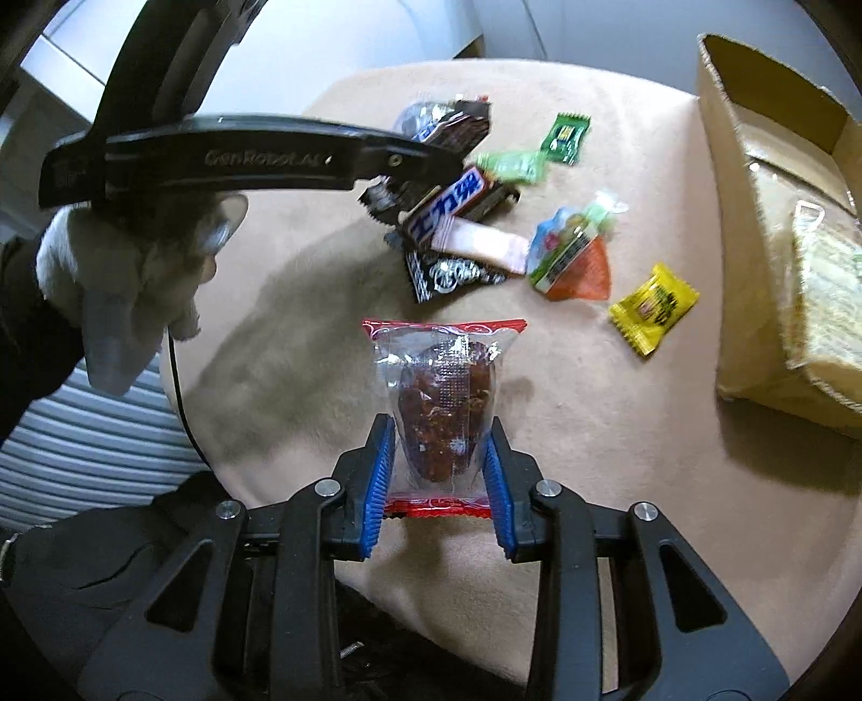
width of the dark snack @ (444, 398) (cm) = 2.8
